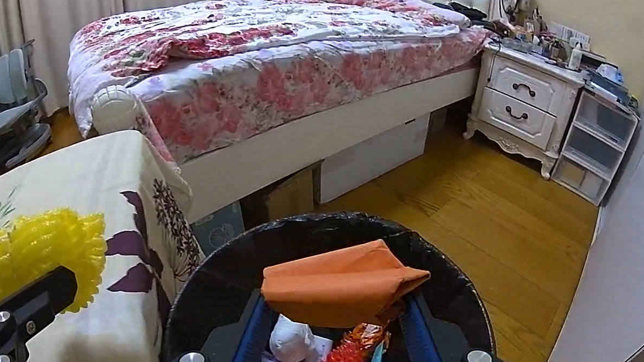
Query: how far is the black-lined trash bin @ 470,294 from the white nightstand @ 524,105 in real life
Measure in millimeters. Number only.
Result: 1481
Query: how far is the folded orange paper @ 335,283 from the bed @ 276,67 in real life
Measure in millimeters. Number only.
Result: 729
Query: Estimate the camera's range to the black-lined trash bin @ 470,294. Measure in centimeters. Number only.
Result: 27.2
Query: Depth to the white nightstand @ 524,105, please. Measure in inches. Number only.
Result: 53.5
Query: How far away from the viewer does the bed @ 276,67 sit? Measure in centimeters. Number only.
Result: 72.2
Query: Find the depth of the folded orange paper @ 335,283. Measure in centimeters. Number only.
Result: 10.9
